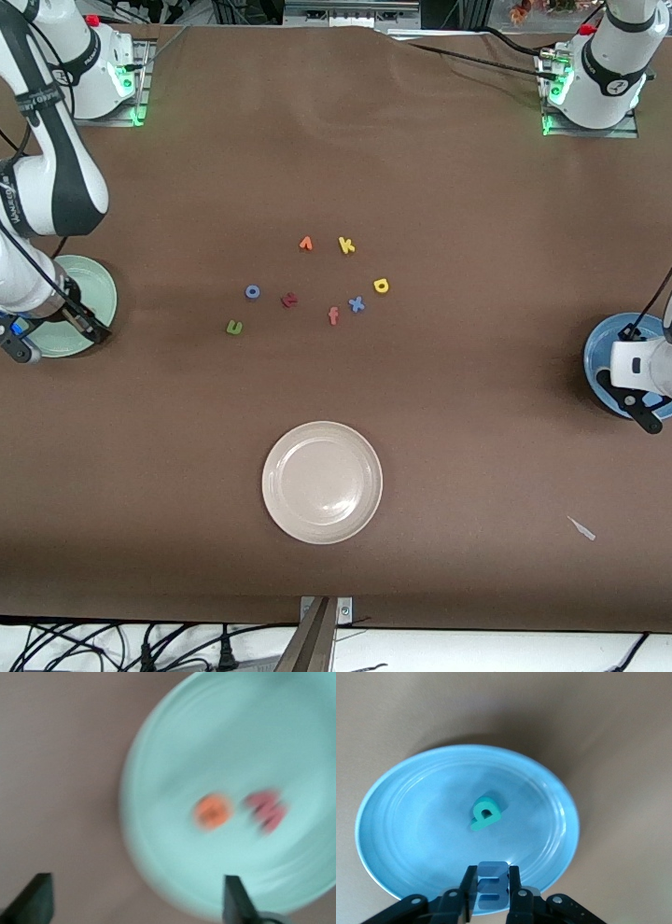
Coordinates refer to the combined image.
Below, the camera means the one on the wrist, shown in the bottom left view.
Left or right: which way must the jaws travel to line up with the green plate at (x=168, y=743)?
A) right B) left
A

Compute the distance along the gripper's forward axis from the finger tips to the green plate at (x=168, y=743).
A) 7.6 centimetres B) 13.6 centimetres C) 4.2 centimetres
A

